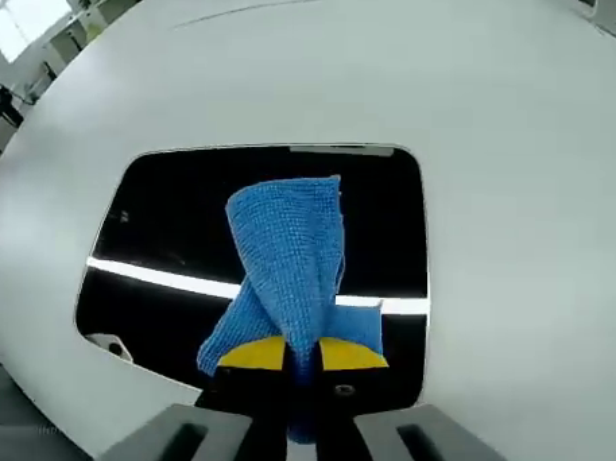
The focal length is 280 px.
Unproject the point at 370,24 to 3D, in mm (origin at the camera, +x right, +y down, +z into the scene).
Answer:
(77, -235, 260)

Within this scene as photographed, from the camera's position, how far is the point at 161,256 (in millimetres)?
163

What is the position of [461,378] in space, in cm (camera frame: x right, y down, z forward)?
(8.1, 7.8, 11.8)

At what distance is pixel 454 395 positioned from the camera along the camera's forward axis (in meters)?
0.114

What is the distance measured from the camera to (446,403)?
0.372 feet

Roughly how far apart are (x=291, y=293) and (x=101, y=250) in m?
0.162

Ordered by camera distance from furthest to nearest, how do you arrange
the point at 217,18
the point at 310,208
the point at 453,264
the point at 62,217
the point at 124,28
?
1. the point at 124,28
2. the point at 217,18
3. the point at 62,217
4. the point at 453,264
5. the point at 310,208

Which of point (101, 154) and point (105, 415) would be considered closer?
point (105, 415)

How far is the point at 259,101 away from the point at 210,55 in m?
0.129

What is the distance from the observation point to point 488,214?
0.152 m

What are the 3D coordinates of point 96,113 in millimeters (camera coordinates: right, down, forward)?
(-268, -146, 264)

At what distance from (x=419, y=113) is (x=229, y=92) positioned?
0.166 metres

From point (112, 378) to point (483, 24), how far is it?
1.763ft

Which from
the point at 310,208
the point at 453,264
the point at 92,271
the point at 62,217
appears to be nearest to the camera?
the point at 310,208

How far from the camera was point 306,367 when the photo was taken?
0.099 metres

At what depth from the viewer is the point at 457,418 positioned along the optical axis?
0.357 ft

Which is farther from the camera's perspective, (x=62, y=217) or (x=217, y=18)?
(x=217, y=18)

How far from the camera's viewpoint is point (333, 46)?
0.244m

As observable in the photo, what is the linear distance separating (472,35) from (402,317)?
334 mm

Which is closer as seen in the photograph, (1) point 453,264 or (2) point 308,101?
(1) point 453,264

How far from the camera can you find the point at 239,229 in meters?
0.120

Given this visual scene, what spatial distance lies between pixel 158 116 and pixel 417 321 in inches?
10.76

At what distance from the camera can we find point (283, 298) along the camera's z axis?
0.344ft
